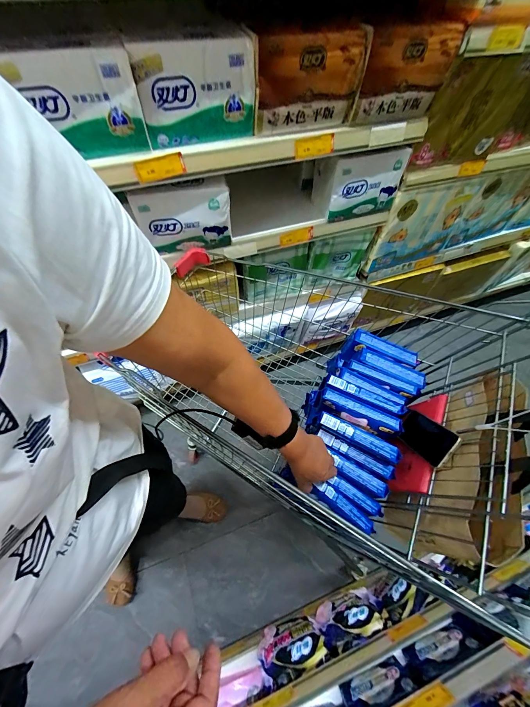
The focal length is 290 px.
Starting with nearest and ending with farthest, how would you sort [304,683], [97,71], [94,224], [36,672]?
[94,224] → [97,71] → [304,683] → [36,672]

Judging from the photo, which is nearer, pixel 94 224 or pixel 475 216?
pixel 94 224

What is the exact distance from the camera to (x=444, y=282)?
4.236ft

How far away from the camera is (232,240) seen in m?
0.80

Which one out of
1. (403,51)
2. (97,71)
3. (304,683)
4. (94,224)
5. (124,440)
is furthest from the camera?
(304,683)

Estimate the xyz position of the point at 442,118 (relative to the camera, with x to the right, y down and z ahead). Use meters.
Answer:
(0.423, -0.560, 0.683)

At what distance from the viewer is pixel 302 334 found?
1.26m

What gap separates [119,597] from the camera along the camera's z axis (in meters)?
0.95

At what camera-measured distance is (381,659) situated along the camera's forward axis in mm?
628

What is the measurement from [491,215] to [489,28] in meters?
0.67

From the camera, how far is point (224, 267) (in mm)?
798

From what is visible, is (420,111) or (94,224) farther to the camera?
(420,111)

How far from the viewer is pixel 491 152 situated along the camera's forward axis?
0.84 meters

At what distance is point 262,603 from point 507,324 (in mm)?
1108

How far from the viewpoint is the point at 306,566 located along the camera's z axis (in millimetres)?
1036

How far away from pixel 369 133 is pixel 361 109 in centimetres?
5.3

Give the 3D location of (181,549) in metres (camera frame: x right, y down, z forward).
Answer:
(-0.305, 0.714, 1.042)

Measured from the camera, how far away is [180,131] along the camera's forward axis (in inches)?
23.02

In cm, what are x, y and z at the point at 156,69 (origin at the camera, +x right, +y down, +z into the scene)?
(-19.4, -50.6, 51.2)

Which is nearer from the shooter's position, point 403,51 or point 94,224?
point 94,224

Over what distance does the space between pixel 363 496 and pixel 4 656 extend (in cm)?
53.9

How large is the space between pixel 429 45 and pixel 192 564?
1559 millimetres
